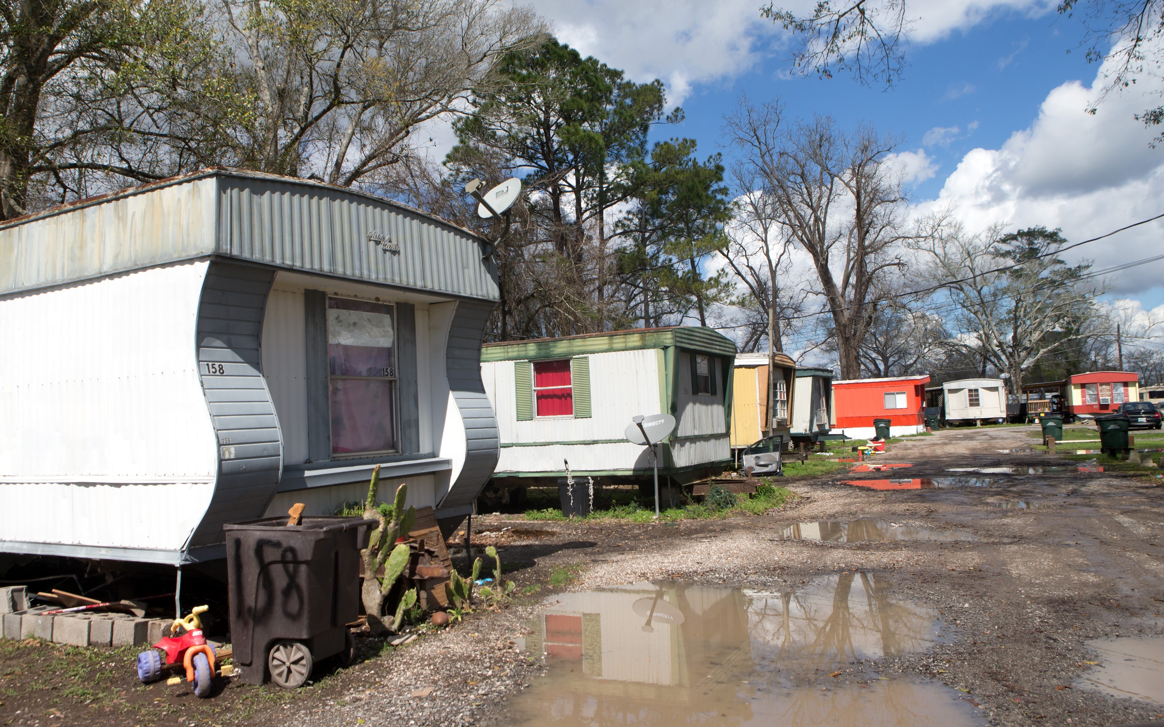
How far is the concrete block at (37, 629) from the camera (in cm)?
550.8
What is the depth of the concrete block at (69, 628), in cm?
532.8
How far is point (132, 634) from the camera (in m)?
5.19
